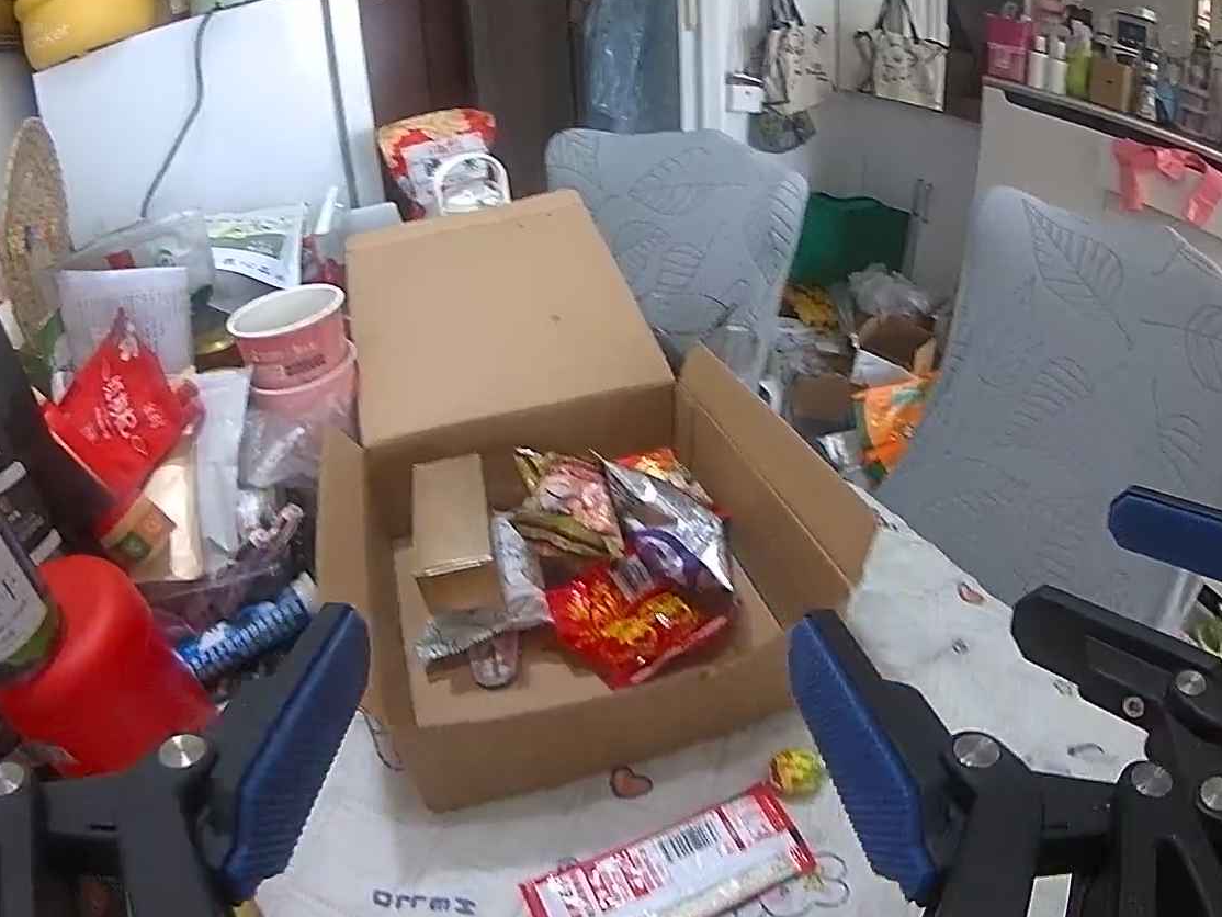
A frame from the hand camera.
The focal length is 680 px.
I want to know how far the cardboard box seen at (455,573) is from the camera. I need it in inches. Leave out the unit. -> 14.0
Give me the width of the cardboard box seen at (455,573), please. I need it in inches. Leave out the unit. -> 1.8
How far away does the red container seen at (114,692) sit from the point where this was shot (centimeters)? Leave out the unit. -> 23.4
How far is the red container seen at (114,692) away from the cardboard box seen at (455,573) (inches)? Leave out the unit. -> 7.5
